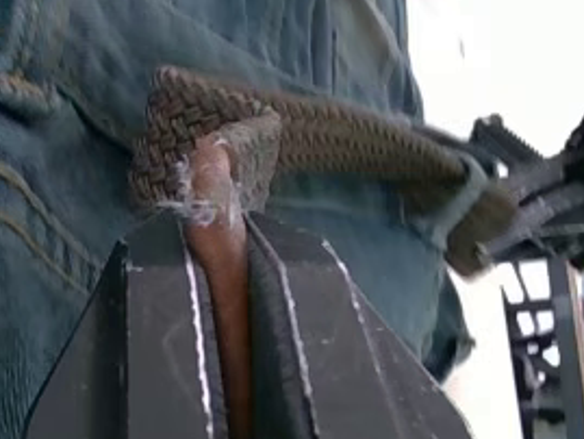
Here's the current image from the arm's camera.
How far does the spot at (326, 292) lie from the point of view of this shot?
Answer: 7.8 cm
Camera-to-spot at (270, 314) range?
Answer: 7.5 cm
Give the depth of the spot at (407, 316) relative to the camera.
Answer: 26.7 cm
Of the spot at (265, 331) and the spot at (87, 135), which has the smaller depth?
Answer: The spot at (265, 331)
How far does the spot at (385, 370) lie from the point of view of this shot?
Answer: 7.1 cm
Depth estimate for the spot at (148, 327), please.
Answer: 7.1 cm
